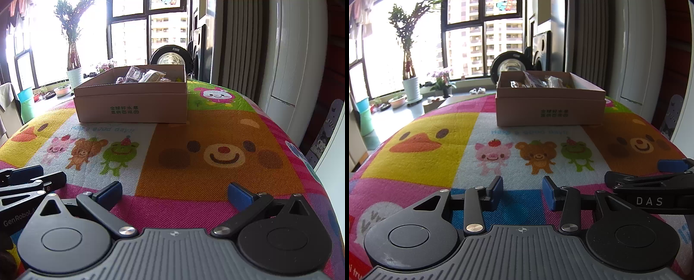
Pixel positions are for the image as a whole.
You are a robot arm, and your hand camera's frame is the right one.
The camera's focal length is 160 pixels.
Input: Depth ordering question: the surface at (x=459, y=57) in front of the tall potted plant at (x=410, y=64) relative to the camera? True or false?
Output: False
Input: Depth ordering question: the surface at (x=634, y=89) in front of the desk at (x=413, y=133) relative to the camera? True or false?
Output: False
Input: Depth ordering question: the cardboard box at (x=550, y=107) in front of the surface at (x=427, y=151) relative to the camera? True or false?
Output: False
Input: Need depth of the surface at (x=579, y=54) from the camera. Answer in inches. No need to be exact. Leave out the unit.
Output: 31
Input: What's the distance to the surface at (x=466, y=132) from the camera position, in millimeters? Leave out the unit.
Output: 270
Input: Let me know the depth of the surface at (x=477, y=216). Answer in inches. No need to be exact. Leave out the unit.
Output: 3
